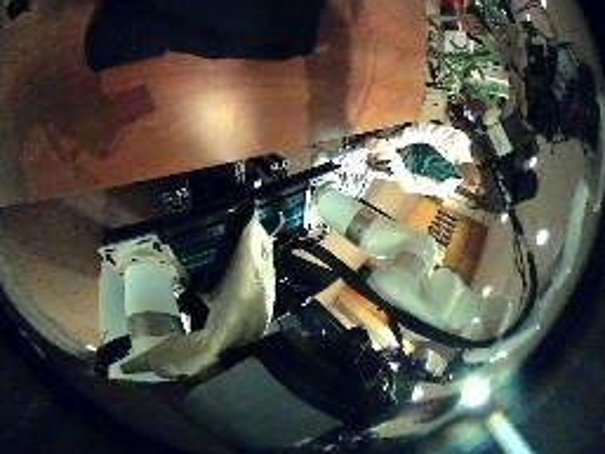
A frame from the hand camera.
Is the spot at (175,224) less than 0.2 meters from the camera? No.
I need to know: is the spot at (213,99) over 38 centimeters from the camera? No.
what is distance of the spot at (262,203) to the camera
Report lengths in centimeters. About 38.5 centimeters.
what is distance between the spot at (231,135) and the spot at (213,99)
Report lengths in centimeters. About 5.3 centimeters.
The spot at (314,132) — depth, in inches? About 11.1 inches.
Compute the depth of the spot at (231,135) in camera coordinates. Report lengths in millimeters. About 197 millimeters.
